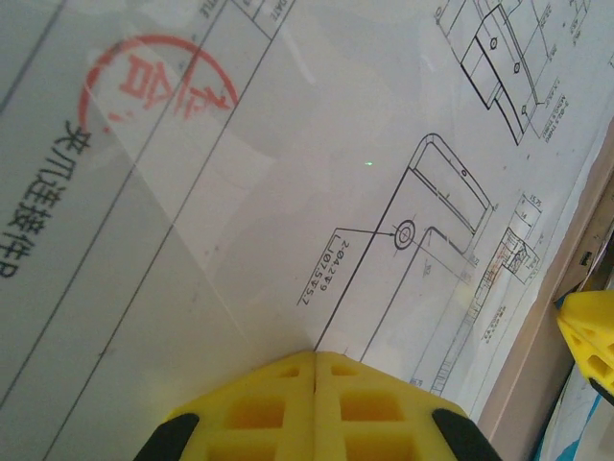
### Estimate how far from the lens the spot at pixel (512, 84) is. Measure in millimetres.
117 millimetres

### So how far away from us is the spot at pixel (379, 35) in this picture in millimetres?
79 millimetres

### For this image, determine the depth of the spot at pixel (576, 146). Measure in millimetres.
161 millimetres

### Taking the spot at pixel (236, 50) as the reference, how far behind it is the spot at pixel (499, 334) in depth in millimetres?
100 millimetres

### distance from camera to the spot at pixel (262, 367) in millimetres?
82 millimetres

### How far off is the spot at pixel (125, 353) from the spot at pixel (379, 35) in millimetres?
78 millimetres

